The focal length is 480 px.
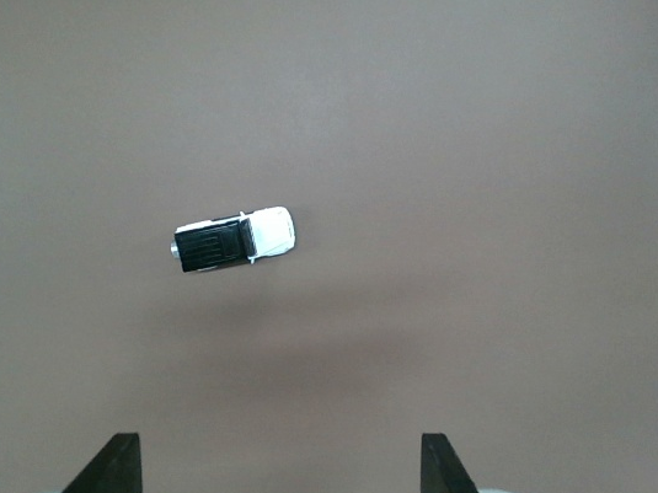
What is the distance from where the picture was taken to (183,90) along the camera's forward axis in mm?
516

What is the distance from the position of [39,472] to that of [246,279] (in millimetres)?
358

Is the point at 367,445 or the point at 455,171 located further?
the point at 367,445

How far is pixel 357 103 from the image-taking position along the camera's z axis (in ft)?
1.73

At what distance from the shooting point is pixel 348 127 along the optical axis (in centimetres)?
52.9

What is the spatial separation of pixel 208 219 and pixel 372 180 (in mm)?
189

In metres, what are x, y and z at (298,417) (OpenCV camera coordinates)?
(-0.037, 0.208, 0.572)

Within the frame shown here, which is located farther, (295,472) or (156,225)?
(295,472)

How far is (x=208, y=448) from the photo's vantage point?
0.57m

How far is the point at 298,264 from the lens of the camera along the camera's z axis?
21.56 inches

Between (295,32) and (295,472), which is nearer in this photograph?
(295,32)

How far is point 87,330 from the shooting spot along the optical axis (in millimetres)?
546

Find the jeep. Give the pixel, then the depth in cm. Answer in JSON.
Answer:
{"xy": [234, 241], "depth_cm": 49.7}

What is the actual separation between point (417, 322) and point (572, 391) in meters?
0.21

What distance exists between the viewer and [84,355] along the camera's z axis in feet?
1.80

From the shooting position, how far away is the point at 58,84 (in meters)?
0.51

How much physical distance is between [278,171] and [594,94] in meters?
0.36

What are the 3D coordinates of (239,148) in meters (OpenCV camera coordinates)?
(-0.099, -0.109, 0.527)
